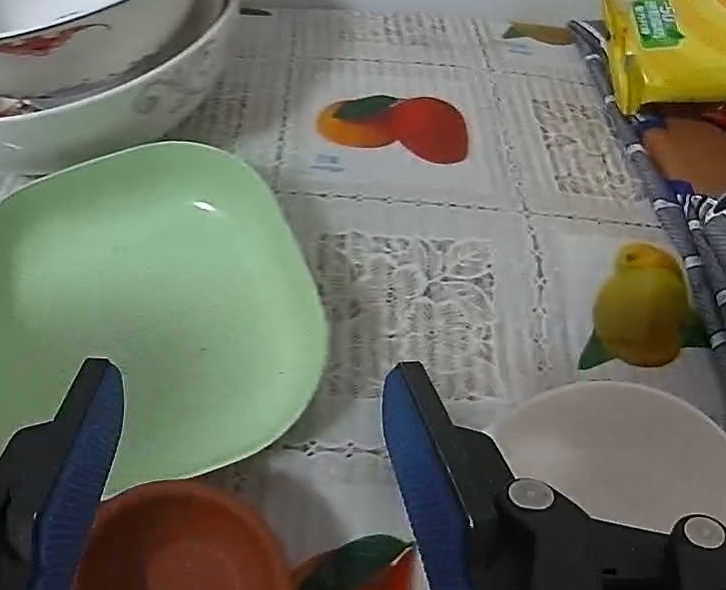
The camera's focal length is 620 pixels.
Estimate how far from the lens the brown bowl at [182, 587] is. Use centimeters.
I'd estimate 18.9 centimeters.
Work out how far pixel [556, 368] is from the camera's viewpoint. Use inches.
Around 10.0 inches.
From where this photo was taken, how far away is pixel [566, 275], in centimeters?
Somewhere near 27.9 centimeters.
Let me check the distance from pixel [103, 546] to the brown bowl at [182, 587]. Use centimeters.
I get 3.2 centimeters.
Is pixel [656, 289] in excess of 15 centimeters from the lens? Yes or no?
Yes.
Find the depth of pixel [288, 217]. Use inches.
The camera is 11.1 inches from pixel [288, 217].
